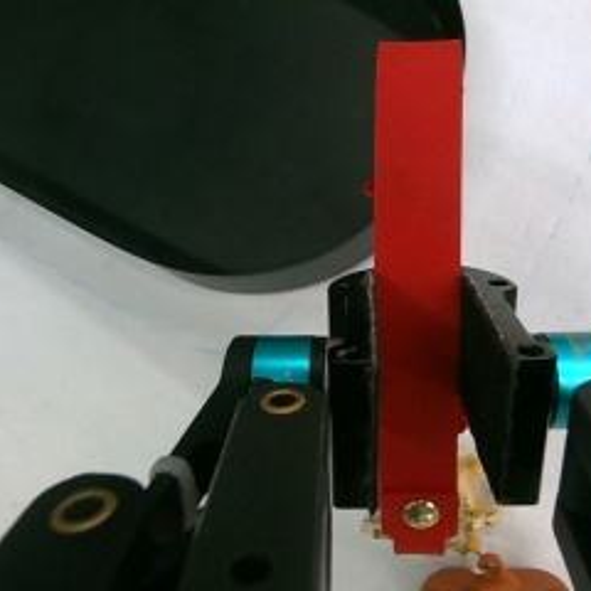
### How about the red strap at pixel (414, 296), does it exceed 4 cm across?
no

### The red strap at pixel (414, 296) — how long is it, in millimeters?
I'd guess 87 mm.

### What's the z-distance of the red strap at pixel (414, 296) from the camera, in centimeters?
Roughly 9.5 cm.

